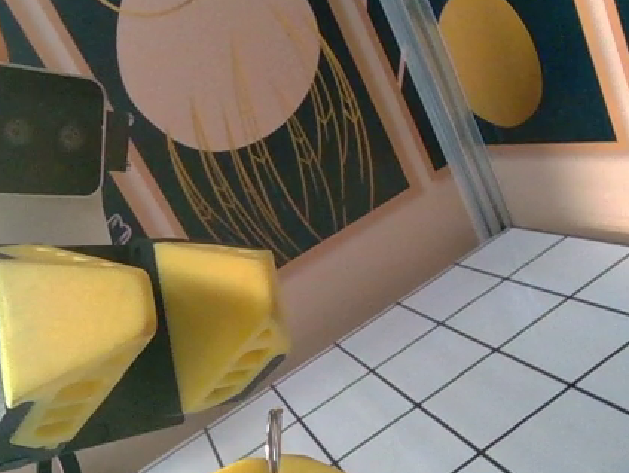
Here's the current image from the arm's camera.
Nearer to camera: the spot at pixel column 466, row 446, or the spot at pixel column 421, row 191? Answer: the spot at pixel column 466, row 446
Work out how much farther the spot at pixel column 522, row 383 lies from the camera than the spot at pixel column 167, row 423 does. A rough figure will do. Write numbers in words. Answer: three hundred fifty-two millimetres
Estimate the real-world distance between the spot at pixel column 66, row 174 and the spot at pixel column 421, row 191. A rough figure will do. Write numbers in words. Answer: seven hundred one millimetres
depth of the spot at pixel column 516, row 458
A rough figure will do. Write numbers in words. Answer: four hundred seventy millimetres
